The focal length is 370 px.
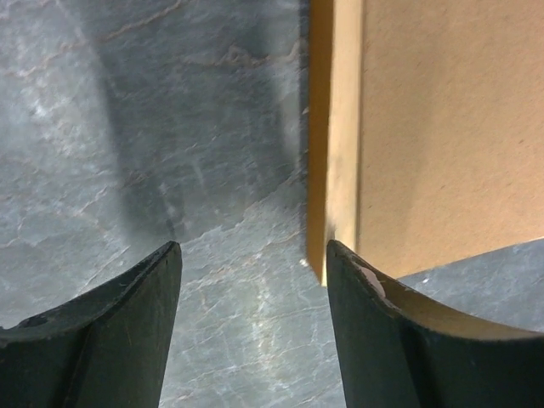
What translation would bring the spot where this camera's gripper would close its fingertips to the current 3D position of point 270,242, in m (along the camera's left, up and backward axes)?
(-0.008, 0.002, -0.019)

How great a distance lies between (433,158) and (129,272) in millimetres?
115

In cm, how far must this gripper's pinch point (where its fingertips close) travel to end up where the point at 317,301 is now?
6.5

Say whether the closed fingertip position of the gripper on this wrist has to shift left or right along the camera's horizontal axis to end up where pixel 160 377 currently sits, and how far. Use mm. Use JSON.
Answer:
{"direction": "left", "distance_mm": 27}

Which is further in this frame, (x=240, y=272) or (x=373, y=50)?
(x=240, y=272)

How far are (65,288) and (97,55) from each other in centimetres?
9.6

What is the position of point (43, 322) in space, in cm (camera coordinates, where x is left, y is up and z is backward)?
(4.7, -2.4, -7.2)

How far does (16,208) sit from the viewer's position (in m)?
0.128

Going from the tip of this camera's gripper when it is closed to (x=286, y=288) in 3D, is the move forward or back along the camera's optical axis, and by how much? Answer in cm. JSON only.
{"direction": "forward", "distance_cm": 3.6}

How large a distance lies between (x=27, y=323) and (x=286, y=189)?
0.341 feet

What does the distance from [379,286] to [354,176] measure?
0.050 metres

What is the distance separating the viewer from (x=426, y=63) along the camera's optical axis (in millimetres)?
122

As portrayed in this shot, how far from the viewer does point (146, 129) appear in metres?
0.127

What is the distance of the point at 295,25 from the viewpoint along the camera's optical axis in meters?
0.124

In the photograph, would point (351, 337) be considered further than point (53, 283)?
No

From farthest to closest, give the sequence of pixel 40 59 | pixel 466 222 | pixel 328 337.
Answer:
pixel 328 337, pixel 466 222, pixel 40 59

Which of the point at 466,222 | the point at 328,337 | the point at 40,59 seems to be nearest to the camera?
the point at 40,59

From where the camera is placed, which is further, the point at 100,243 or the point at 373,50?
the point at 100,243

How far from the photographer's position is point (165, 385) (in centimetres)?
19.7

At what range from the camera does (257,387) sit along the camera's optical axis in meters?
0.220

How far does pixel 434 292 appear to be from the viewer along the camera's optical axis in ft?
0.718

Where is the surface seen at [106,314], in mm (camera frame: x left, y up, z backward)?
(36, -24, -78)

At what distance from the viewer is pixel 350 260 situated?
11.9 cm

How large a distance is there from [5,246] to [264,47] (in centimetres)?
12.1

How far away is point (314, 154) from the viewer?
0.470 ft

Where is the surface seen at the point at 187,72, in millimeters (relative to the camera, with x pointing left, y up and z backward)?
(28, 44, -122)

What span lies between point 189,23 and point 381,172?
0.275 feet
